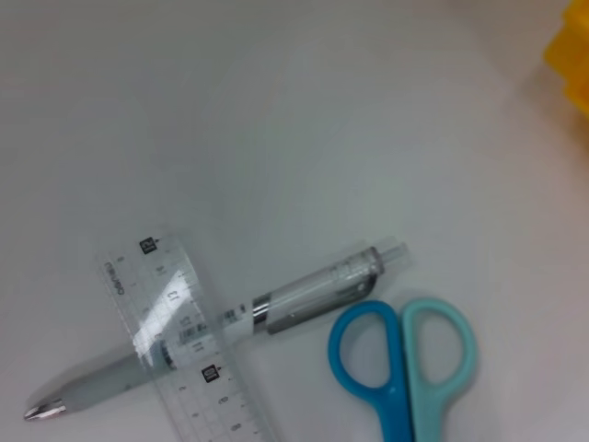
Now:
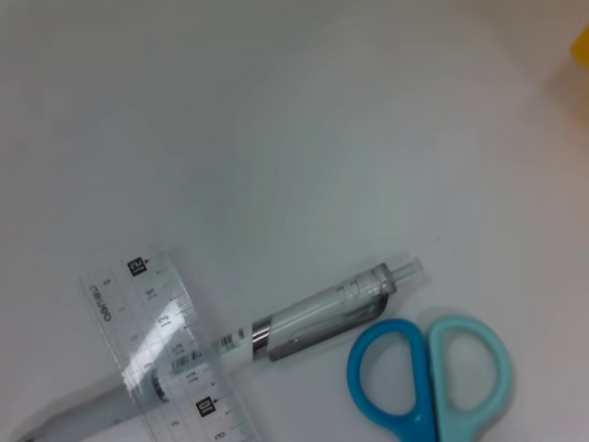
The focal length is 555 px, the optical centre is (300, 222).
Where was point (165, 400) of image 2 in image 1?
[173, 367]
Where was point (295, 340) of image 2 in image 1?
[292, 315]
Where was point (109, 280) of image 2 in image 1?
[122, 257]
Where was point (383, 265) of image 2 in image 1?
[372, 248]
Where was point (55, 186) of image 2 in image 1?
[70, 171]
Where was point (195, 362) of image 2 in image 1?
[201, 333]
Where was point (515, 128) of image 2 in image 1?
[494, 127]
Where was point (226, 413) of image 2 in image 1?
[229, 380]
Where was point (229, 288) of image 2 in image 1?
[231, 268]
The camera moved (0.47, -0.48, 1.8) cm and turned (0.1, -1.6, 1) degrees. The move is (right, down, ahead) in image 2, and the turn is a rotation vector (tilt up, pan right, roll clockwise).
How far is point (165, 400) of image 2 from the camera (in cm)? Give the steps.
Same point in image 1: (173, 367)
Lens distortion: small
Without the rotation = (173, 367) rotated by (-0.1, 1.6, -1) degrees = (192, 369)
Disparity in y = 369 - 400 = -31 px
Pixels from centre = 369 - 222 = 147 px
Depth = (focal length * move down - pixels from centre * move ahead) / disparity = (555 * (-0.48) - 147 * 1.8) / (-31) = (-266.4 - 264.6) / (-31) = -531 / (-31) = 17.1 cm
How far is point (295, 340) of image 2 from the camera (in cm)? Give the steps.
Same point in image 1: (292, 315)
Lens distortion: small
Without the rotation = (292, 315) rotated by (-0.1, 1.6, -1) degrees = (309, 316)
Disparity in y = 316 - 340 = -24 px
Pixels from centre = 316 - 222 = 94 px
Depth = (focal length * move down - pixels from centre * move ahead) / disparity = (555 * (-0.48) - 94 * 1.8) / (-24) = (-266.4 - 169.2) / (-24) = -435.6 / (-24) = 18.2 cm
